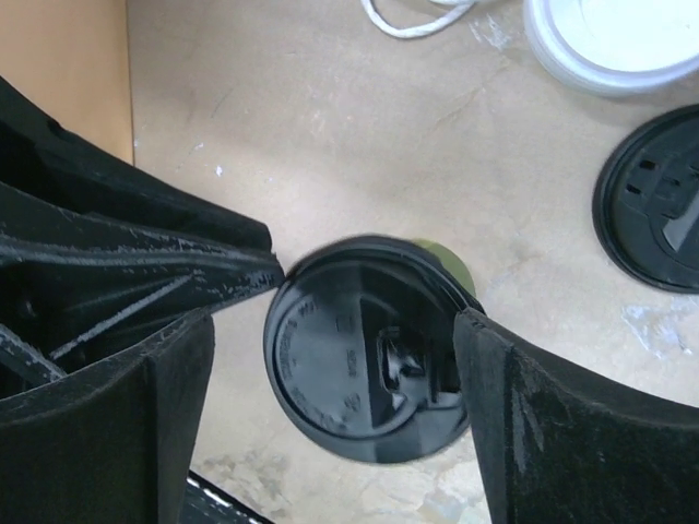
**Looking down from my wrist, is the lid at column 695, row 185 off to my left? Return a boolean.**
false

**Report the distance the lid at column 695, row 185 lies ahead of the fingertips along the gripper's heading. Round it.**
8 centimeters

